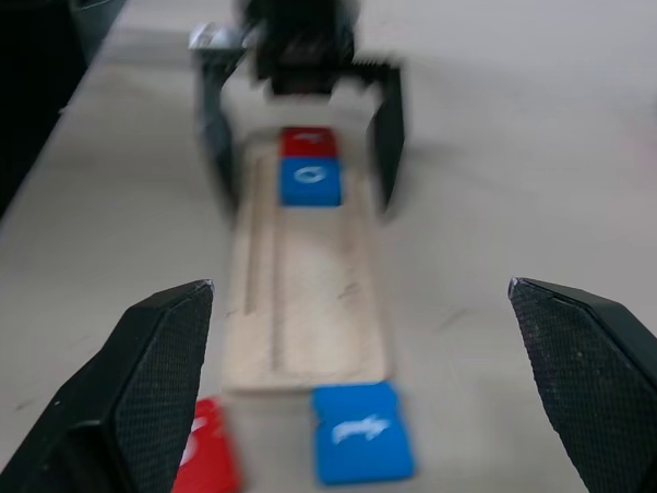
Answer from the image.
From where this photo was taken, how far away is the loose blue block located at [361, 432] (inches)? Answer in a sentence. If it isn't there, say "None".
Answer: The range from the camera to the loose blue block located at [361, 432] is 5.4 inches.
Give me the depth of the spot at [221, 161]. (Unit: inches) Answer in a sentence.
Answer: The spot at [221, 161] has a depth from the camera of 7.5 inches.
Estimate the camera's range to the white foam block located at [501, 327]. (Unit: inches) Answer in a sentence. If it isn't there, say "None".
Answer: None
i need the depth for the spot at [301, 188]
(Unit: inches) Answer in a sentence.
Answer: The range from the camera to the spot at [301, 188] is 8.4 inches.
